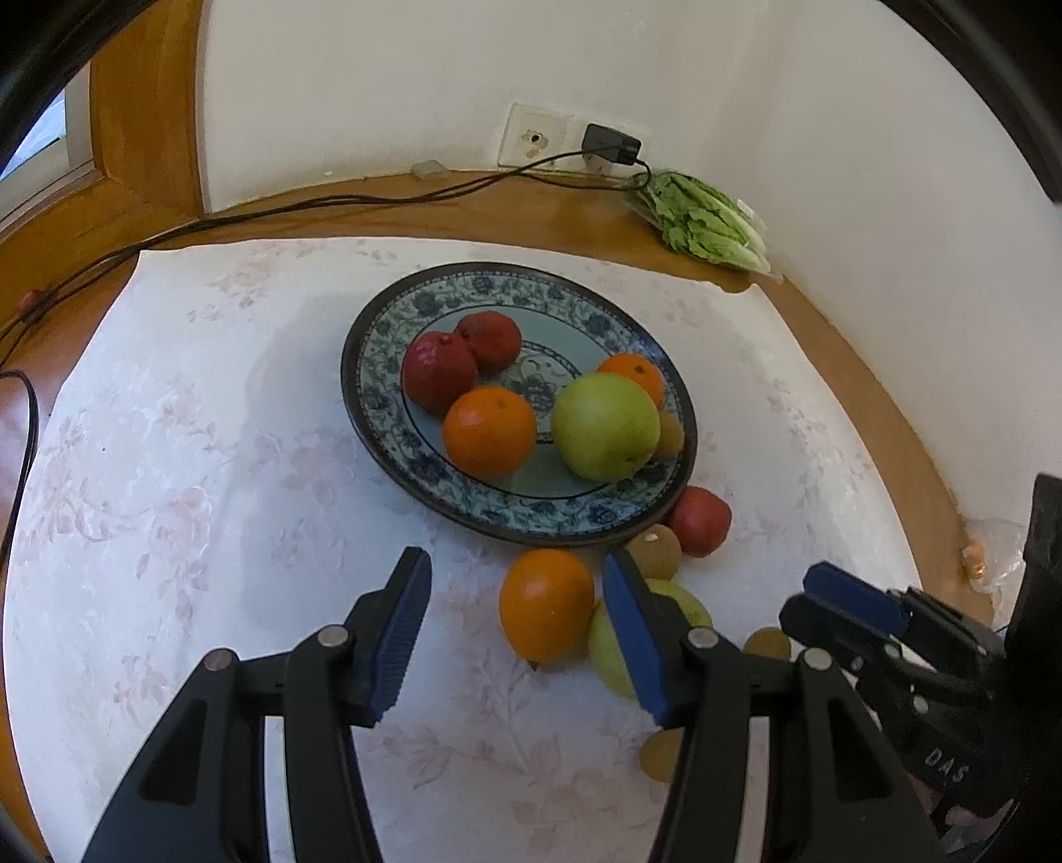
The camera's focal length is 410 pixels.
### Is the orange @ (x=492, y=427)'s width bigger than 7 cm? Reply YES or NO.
NO

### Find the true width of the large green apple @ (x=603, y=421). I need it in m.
about 0.044 m

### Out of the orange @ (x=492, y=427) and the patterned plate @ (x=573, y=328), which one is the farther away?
the patterned plate

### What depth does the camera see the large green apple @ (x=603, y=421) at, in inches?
about 5.8 in

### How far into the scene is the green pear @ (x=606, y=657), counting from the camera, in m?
about 0.117 m

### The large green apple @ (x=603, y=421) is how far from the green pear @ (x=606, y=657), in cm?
about 8.3 cm

